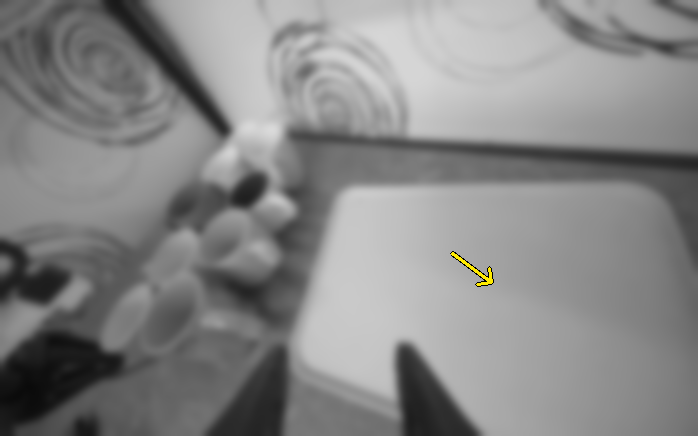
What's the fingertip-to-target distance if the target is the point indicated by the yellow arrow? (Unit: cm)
25.1 centimeters
